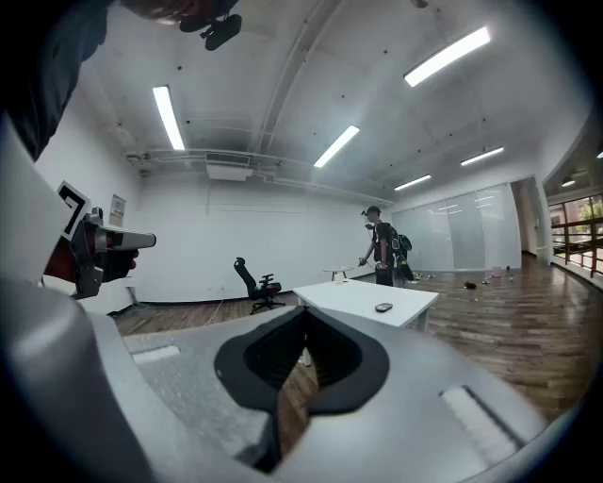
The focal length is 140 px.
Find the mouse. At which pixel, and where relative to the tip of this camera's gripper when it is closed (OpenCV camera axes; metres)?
(383,306), offset (0.340, 0.240, 0.448)

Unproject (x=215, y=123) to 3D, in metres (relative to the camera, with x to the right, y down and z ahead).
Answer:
(-1.518, -1.903, 1.718)

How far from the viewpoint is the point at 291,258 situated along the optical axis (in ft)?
10.77

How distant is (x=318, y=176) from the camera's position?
12.271 feet

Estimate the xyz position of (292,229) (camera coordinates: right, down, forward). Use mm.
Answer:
(-366, -229, 3353)

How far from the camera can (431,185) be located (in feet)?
11.41

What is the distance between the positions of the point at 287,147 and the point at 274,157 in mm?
783

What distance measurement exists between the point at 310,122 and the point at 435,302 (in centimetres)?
372.7

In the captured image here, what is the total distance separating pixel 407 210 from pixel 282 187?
4.15 meters

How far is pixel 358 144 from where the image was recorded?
9.310 ft

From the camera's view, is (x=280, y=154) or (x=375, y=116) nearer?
(x=375, y=116)

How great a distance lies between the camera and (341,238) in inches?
155.53

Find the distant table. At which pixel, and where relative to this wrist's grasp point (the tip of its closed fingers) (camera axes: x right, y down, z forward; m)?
(358, 295), offset (0.304, 0.280, 0.683)

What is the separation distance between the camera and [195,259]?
7.930ft

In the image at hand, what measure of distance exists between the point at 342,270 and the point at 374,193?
3.73m

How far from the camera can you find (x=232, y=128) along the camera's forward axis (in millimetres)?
1913

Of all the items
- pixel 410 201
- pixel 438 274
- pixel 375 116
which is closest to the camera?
pixel 375 116

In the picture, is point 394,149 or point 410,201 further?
point 410,201

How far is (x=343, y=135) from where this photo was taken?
1.69 meters
